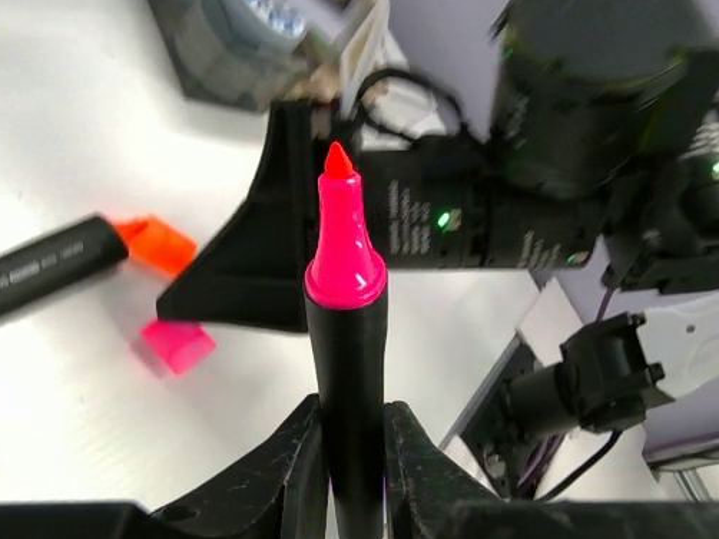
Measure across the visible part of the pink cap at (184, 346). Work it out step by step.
Real size ≈ 2.8 cm
Endpoints: (162, 321), (198, 362)
Size in the image = sqrt((198 - 162)^2 + (362 - 321)^2) = 55 px
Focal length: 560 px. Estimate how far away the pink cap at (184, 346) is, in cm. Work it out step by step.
Distance from the camera = focal length * real size / size in the image = 560 * 2.8 / 55 = 28.5 cm
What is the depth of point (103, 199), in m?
0.30
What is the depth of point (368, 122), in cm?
22.8
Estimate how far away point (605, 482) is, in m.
0.66
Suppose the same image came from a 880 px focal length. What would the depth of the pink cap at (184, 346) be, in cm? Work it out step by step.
Distance from the camera = focal length * real size / size in the image = 880 * 2.8 / 55 = 44.8 cm
